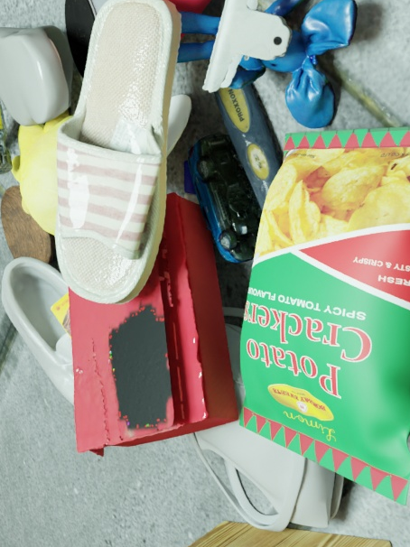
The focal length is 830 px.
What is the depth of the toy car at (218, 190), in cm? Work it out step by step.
Edges: (197, 141), (252, 259)
Physical size: about 11.9 cm
Apparent size = sqrt((252 - 197)^2 + (259 - 141)^2) = 130 px
Depth = focal length * physical size / apparent size = 830 * 11.9 / 130 = 76.0 cm
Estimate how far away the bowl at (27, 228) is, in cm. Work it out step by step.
Edges: (3, 194), (51, 263)
Physical size: about 10.4 cm
Apparent size = sqrt((51 - 3)^2 + (263 - 194)^2) = 84 px
Depth = focal length * physical size / apparent size = 830 * 10.4 / 84 = 102.8 cm
